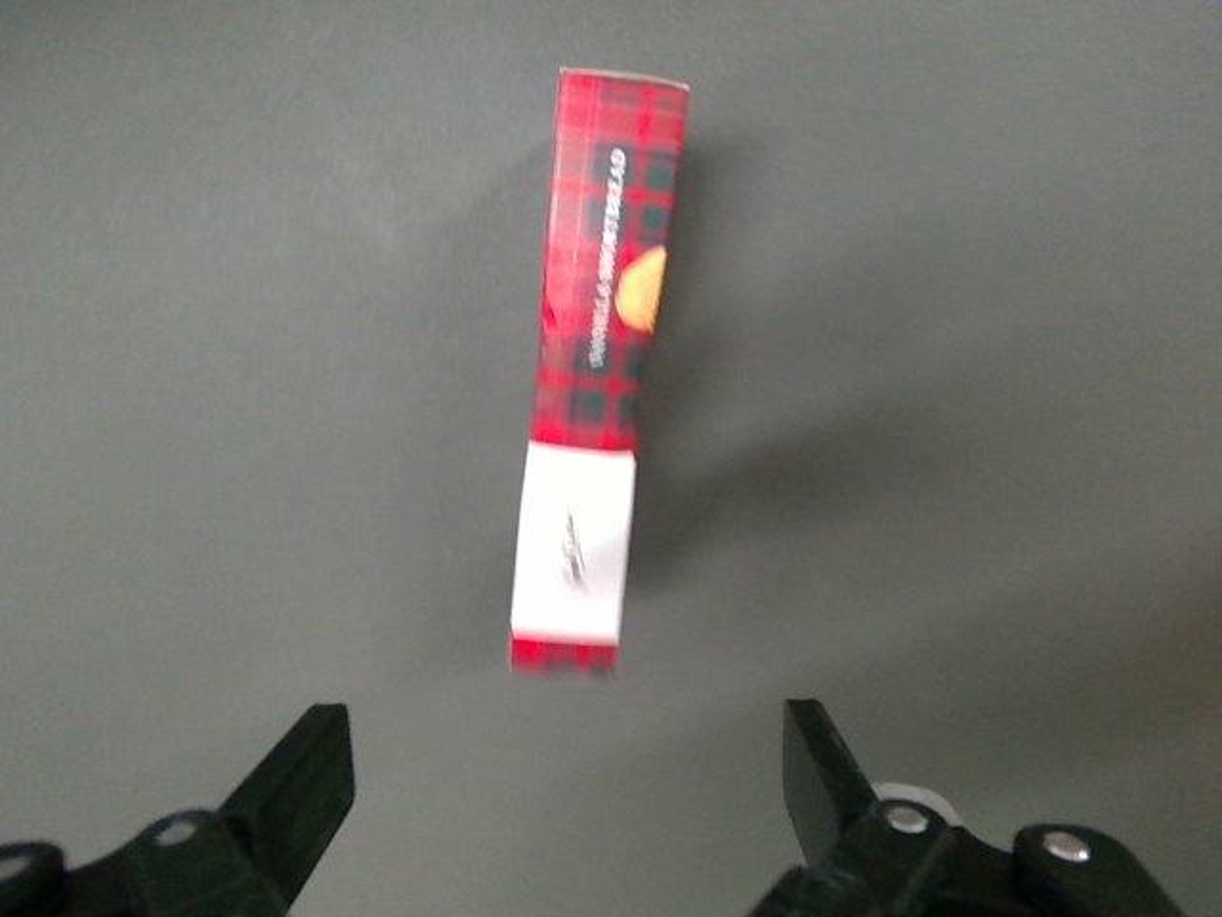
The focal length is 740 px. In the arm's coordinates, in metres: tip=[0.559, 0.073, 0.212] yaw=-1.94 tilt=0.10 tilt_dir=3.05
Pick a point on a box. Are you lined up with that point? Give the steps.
Box: at (596, 363)
Going straight down, the gripper lands at: (572, 535)
Error right in the image ≈ 0.010 m
Error up in the image ≈ 0.062 m
Image right, in the arm's axes = (cos(yaw), sin(yaw)) = (cos(-1.94), sin(-1.94)) = (-0.361, -0.933)
Image up, in the arm's axes = (-sin(yaw), cos(yaw)) = (0.933, -0.361)
Move = error right × image right + error up × image up = 0.010 × (-0.361, -0.933) + 0.062 × (0.933, -0.361) = (0.054, -0.032) m
New position = tip + move = (0.559, 0.073) + (0.054, -0.032) = (0.613, 0.041) m
Distance to move = √(0.054² + (-0.032)²) = 0.063 m
Lined up (within 0.02 m)? 0.063 ≥ 0.02, so no
